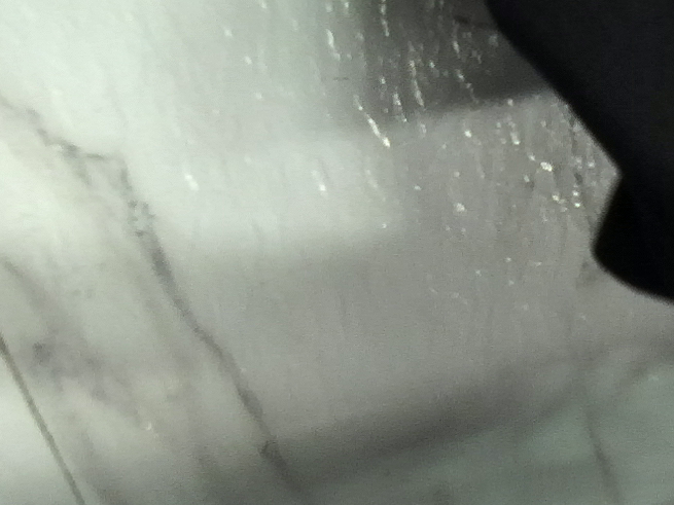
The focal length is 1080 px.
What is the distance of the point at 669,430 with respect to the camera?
11.73 inches

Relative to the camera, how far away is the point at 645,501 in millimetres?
312

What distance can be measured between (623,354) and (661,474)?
0.048 meters

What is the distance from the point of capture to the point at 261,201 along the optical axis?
10.21 inches

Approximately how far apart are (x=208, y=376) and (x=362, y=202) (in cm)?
6.3

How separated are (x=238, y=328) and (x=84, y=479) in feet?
0.212

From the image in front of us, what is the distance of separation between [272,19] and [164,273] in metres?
0.067

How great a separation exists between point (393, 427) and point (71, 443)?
0.276ft

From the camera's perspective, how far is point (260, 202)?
259mm

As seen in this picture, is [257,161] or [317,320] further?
[317,320]

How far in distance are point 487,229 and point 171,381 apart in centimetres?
9.0

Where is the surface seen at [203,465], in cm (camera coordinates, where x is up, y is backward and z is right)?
(-5.8, -29.9, -3.6)

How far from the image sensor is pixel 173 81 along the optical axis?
0.245 meters

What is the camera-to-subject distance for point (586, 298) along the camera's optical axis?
27.5cm

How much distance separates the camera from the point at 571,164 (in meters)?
0.255

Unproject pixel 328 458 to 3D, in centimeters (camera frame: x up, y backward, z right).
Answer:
(-5.7, -29.9, -0.2)

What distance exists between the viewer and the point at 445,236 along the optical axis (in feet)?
0.868

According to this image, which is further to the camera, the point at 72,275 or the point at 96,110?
the point at 72,275

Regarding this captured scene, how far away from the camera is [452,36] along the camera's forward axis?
0.786ft

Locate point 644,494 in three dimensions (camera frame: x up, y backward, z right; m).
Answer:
(-0.072, -0.310, 0.092)
